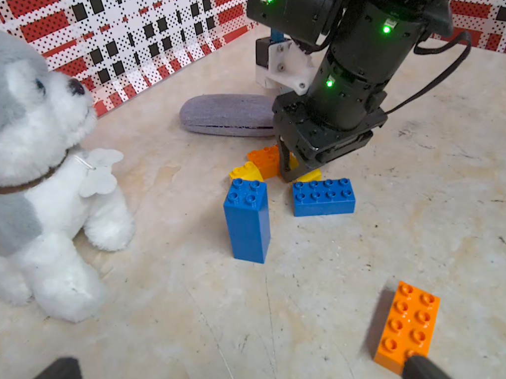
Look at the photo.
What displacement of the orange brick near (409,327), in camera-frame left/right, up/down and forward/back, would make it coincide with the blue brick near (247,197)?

12.4 centimetres left, then 9.3 centimetres up, then 2.9 centimetres forward.

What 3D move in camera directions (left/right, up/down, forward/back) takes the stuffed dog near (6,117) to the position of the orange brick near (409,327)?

28.8 centimetres right, then 14.6 centimetres down, then 3.4 centimetres forward.

